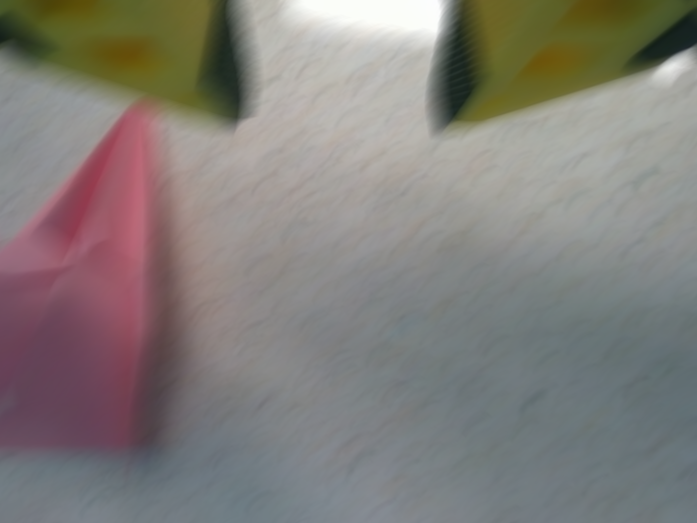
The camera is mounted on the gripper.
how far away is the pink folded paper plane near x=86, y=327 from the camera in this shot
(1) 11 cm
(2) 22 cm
(2) 22 cm
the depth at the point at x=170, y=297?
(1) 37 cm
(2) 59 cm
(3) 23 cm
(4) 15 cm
(3) 23 cm
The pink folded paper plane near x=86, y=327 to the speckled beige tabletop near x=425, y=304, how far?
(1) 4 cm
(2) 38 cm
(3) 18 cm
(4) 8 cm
(3) 18 cm
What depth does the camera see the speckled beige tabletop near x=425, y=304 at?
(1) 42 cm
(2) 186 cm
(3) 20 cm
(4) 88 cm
(3) 20 cm
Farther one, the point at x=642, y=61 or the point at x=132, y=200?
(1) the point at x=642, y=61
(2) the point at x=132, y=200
(2) the point at x=132, y=200
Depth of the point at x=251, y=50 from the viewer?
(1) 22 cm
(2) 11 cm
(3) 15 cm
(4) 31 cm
(1) 22 cm
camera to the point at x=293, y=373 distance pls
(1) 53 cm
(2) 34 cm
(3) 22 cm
(3) 22 cm
